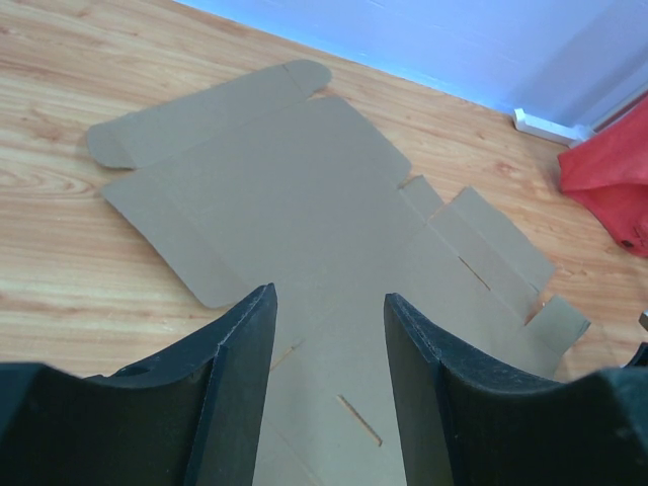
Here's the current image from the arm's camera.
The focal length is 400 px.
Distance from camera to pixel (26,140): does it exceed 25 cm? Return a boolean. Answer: true
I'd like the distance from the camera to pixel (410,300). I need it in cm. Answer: about 46.0 cm
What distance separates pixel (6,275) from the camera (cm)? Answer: about 31.4 cm
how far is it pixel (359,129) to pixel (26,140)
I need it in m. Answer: about 0.391 m
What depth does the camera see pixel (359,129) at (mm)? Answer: about 568 mm
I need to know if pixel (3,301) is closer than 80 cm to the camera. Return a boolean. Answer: true
